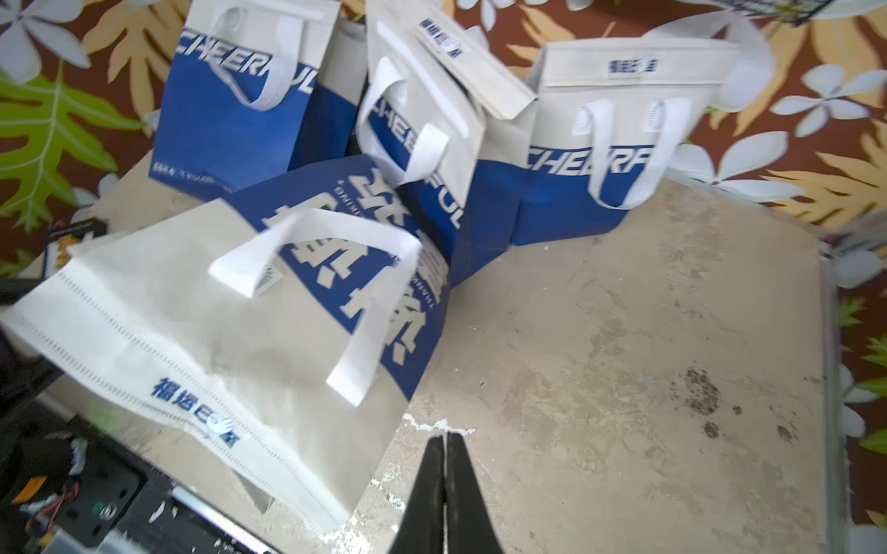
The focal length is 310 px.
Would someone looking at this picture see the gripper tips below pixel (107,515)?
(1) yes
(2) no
(2)
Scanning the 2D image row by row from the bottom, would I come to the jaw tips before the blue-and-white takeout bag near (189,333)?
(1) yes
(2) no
(1)
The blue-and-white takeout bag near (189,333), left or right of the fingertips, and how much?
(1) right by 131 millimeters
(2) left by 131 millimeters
(2)
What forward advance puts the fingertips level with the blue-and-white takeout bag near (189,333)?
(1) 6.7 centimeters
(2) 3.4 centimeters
(1)
